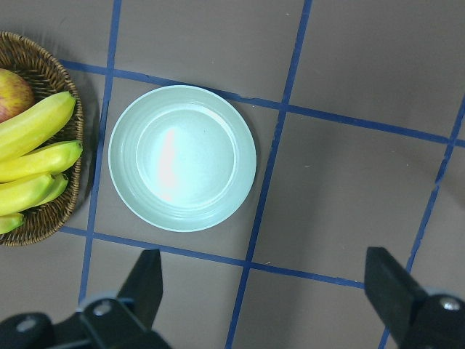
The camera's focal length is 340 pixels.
the wicker basket @ <23, 57> distance from lens (millimetres) ... 434
estimated width of the plate @ <183, 156> (millimetres) ... 196
depth at the apple @ <17, 96> (millimetres) ... 401
